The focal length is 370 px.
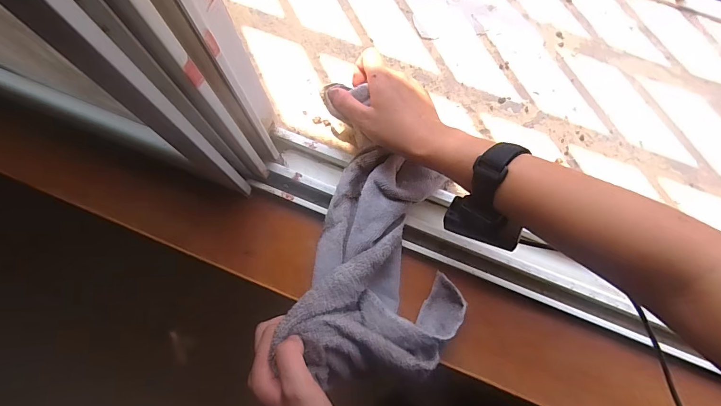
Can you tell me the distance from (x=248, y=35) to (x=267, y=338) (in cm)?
43.1

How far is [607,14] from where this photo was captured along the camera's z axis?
0.581m

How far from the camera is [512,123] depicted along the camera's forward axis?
514 millimetres

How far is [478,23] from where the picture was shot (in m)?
0.562

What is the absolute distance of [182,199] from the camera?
45.2cm

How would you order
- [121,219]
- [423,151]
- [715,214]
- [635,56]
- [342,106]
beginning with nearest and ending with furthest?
1. [423,151]
2. [342,106]
3. [121,219]
4. [715,214]
5. [635,56]

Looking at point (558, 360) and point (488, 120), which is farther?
point (488, 120)

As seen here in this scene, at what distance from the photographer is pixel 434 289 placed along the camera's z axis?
412mm

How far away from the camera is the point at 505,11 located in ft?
1.870

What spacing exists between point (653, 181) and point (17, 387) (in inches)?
39.54

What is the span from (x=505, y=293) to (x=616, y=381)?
13.8 centimetres

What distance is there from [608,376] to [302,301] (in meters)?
0.327

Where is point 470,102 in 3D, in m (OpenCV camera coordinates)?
(0.158, -0.144, 0.522)

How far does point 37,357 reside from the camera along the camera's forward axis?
2.140ft

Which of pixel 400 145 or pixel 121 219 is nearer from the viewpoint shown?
pixel 400 145

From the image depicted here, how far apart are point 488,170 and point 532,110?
27.5 centimetres

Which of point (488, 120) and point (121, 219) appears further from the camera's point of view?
point (488, 120)

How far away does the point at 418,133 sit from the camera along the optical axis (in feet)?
1.164

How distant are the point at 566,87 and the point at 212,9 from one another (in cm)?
48.9

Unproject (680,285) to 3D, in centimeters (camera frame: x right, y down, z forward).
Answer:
(19.4, 5.0, 22.2)

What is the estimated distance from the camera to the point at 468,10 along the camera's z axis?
0.568 metres

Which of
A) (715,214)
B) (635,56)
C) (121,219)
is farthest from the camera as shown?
(635,56)

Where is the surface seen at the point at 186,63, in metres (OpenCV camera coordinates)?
(-0.110, -0.089, 0.235)
